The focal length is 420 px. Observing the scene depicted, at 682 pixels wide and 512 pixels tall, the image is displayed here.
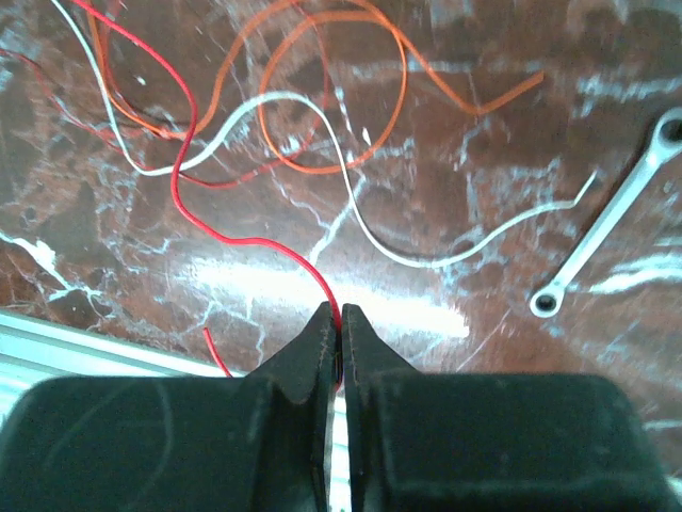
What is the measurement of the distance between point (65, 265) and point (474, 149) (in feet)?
1.071

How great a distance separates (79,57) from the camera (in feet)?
0.951

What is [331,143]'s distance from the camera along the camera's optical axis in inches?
10.72

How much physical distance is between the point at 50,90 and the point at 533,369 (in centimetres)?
39.7

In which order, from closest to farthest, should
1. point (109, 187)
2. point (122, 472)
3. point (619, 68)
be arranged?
point (122, 472) < point (619, 68) < point (109, 187)

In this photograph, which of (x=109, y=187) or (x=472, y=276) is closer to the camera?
(x=472, y=276)

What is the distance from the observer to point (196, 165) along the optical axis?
11.58 inches

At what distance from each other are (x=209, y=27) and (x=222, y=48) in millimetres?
15

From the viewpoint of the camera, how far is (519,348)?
0.283 m

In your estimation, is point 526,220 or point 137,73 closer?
point 526,220

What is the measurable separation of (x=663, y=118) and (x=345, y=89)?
0.182 meters

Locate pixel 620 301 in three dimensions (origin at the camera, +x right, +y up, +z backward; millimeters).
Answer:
(175, -27, -263)

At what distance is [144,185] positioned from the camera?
1.004ft

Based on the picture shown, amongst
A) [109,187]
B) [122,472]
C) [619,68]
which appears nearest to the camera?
[122,472]

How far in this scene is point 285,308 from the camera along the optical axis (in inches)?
12.19

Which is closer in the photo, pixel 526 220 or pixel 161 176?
pixel 526 220

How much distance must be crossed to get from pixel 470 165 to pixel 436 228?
45 mm

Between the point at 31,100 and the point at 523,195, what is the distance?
0.354m

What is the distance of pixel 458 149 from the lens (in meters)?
0.259

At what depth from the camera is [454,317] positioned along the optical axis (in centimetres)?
28.6

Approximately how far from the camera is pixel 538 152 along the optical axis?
0.250 metres

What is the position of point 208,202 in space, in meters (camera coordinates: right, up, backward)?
(-0.097, 0.041, -0.300)

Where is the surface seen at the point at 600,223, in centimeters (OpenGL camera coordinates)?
(15.5, 2.2, -25.0)
